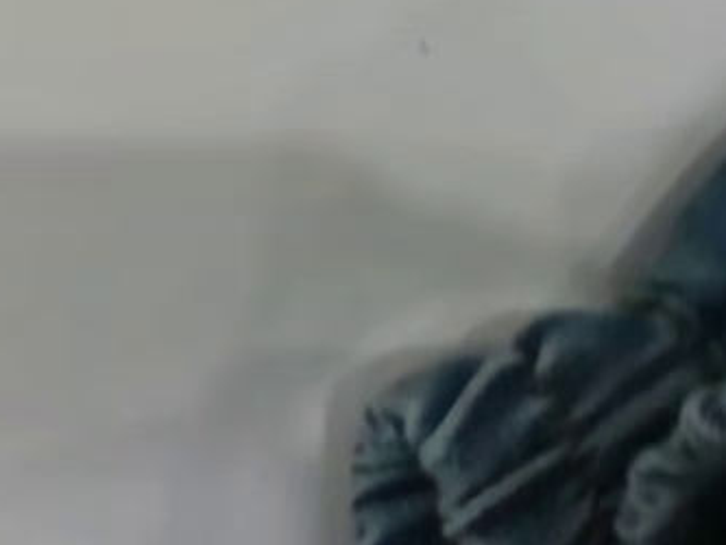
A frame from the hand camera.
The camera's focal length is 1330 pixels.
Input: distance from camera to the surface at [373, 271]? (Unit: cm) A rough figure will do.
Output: 17 cm.
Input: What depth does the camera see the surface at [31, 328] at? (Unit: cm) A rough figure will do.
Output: 15 cm.
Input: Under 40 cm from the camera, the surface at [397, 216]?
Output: Yes.
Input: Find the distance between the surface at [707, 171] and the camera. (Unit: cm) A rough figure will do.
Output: 19 cm.
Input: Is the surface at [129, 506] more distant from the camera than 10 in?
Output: No.
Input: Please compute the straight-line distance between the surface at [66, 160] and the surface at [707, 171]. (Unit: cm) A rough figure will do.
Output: 9 cm.
